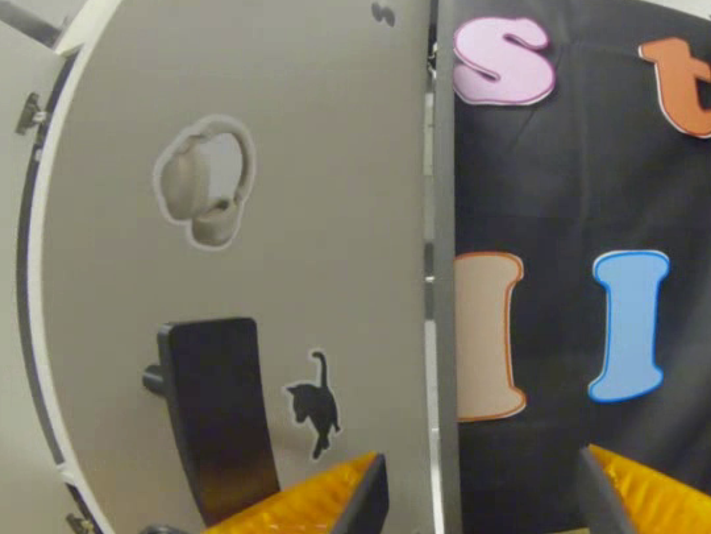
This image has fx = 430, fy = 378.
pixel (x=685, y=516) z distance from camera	0.06 metres
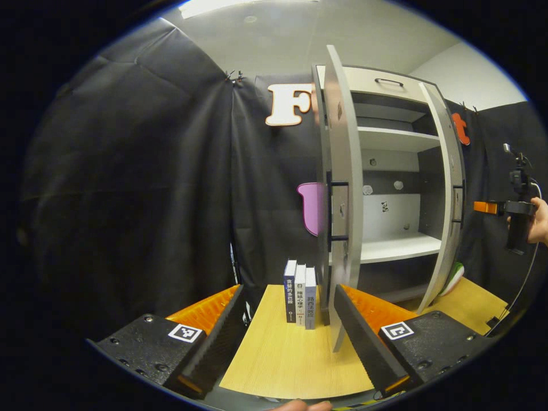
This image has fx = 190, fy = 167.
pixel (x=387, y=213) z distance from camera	0.68 metres
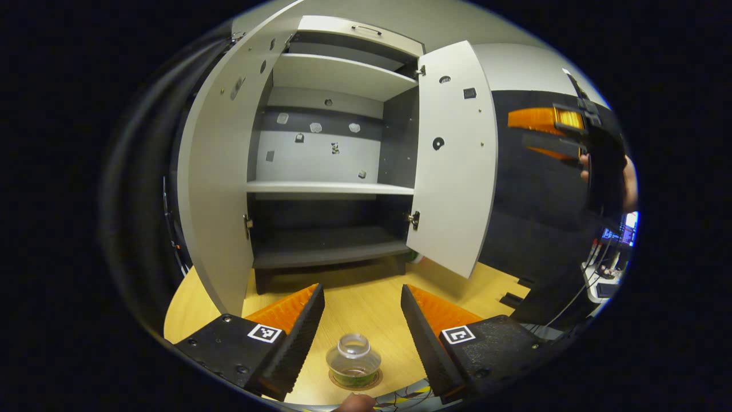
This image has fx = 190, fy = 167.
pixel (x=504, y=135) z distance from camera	0.80 metres
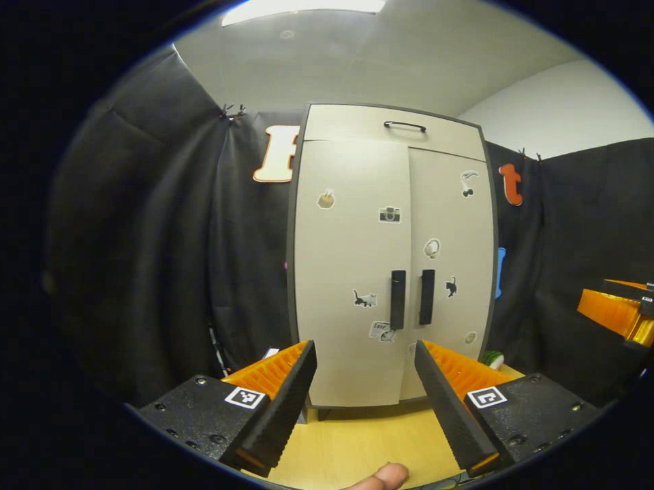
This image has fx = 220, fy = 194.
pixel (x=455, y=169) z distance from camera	0.46 metres
